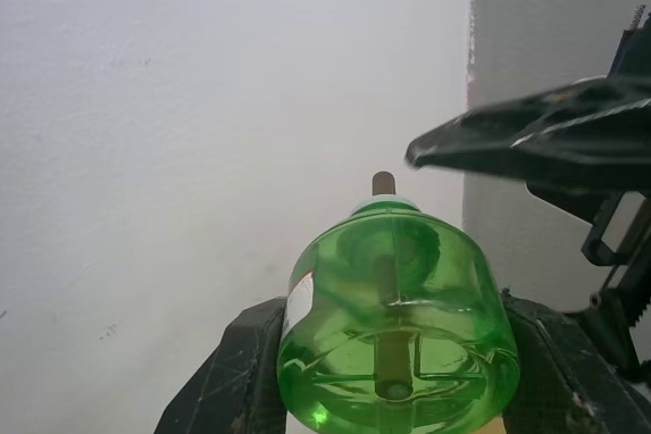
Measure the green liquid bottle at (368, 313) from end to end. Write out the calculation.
True size ~ 4.7 cm
Endpoints: (304, 251), (483, 424)
Apparent size = sqrt((483 - 304)**2 + (424 - 251)**2) = 249 px
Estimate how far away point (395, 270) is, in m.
0.075
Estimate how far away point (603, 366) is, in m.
0.068
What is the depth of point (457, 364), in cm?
7.5
